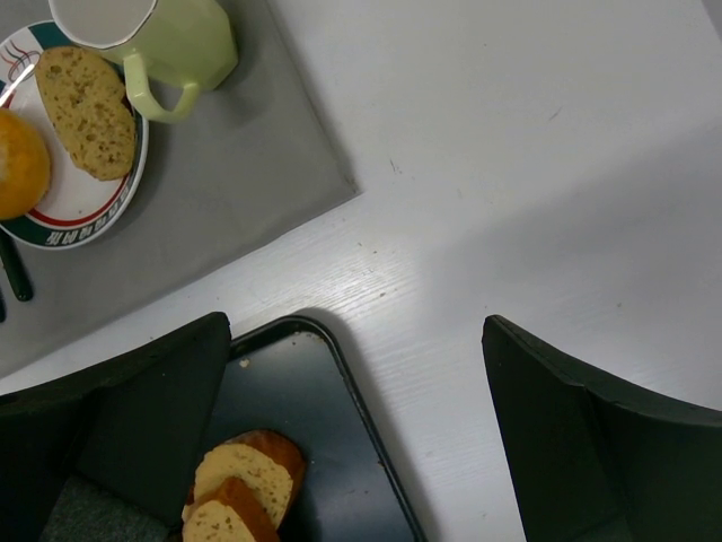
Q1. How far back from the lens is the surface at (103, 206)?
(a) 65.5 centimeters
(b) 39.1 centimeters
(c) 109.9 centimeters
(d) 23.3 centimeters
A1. (b)

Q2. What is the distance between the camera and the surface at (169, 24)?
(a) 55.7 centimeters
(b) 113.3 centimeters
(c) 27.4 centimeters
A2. (c)

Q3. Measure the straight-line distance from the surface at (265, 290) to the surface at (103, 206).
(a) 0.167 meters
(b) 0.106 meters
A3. (a)

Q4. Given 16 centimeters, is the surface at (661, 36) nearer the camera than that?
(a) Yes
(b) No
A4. (b)

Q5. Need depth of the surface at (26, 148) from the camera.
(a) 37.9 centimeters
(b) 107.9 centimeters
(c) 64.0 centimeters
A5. (a)

